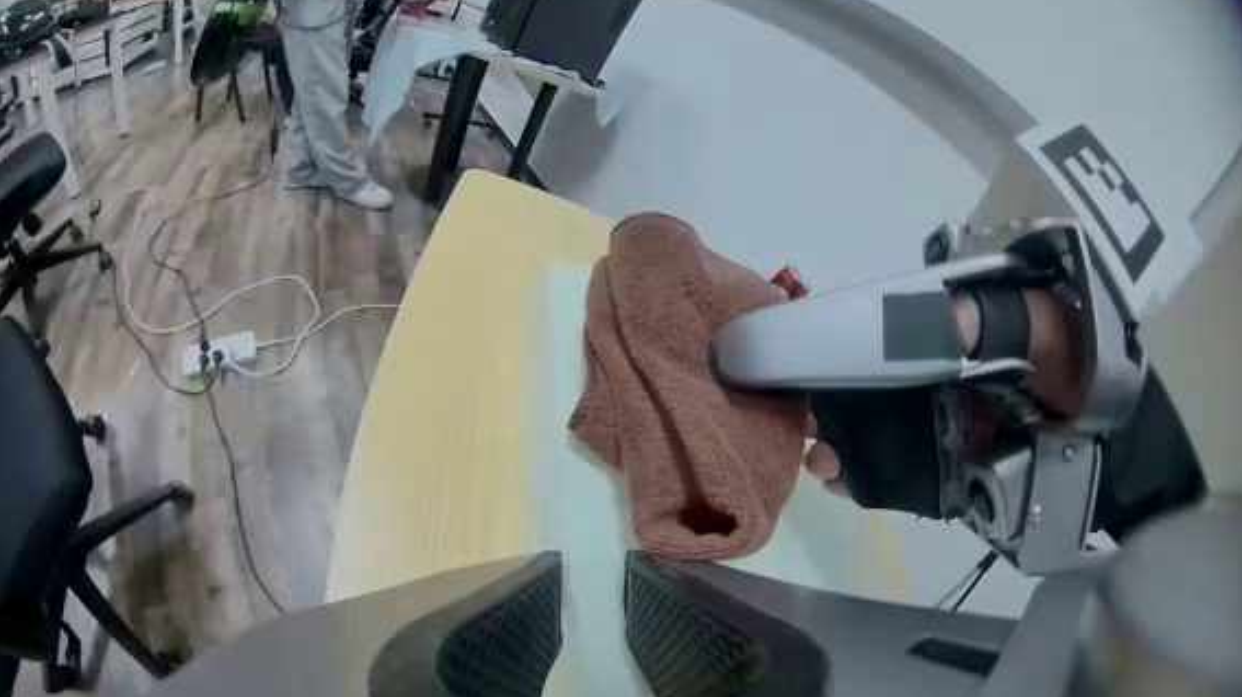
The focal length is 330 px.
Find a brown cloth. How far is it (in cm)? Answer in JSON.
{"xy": [708, 456], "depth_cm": 10.4}
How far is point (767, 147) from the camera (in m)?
0.872
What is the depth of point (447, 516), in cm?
13.7
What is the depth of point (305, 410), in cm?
72.6
